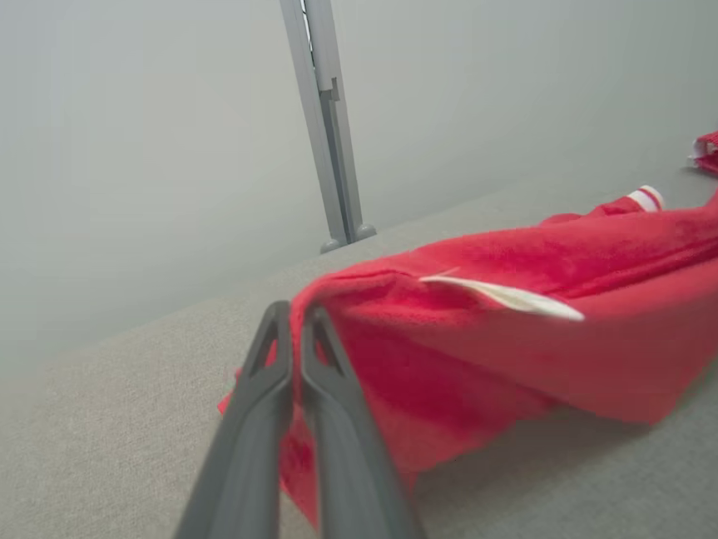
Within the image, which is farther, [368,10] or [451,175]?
[451,175]

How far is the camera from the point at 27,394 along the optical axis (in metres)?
0.324

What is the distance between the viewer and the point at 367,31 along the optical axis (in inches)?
24.14

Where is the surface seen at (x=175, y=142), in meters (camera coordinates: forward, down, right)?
(0.558, -0.182, -0.262)

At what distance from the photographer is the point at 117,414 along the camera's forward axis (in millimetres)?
279

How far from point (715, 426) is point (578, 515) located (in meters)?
0.085

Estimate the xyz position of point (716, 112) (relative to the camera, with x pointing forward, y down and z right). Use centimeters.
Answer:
(100.7, -35.9, 81.7)

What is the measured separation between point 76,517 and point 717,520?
31.0 cm

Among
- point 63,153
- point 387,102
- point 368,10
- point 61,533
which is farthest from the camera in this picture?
point 387,102

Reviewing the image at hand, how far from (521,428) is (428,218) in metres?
0.281

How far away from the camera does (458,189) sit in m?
0.818

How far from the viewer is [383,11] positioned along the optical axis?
610 mm

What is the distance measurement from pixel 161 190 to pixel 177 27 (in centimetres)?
22.3

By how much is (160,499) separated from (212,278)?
0.495 m

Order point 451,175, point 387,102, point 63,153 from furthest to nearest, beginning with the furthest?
point 451,175, point 387,102, point 63,153

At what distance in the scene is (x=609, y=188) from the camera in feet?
1.474

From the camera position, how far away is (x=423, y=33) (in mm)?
650

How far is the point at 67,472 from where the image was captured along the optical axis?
0.789ft

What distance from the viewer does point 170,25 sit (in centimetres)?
49.3

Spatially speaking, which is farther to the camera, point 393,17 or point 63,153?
point 393,17

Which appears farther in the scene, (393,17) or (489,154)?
(489,154)

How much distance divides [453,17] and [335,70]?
0.210 m

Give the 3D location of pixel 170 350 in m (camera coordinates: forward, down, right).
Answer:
(0.336, 0.070, -0.160)
